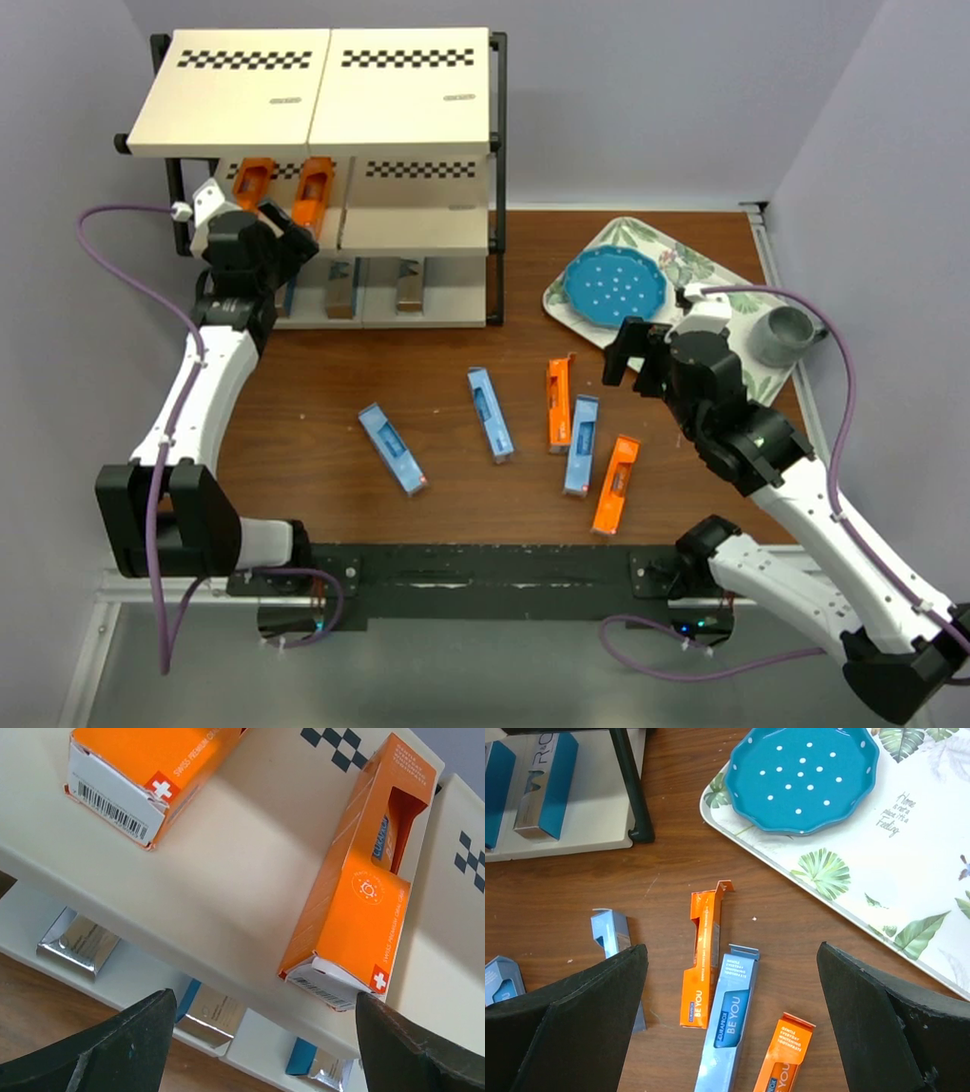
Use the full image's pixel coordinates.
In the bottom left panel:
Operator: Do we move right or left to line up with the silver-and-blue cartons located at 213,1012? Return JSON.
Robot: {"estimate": "left"}
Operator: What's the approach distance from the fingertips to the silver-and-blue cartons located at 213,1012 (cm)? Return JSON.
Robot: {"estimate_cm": 8.4}
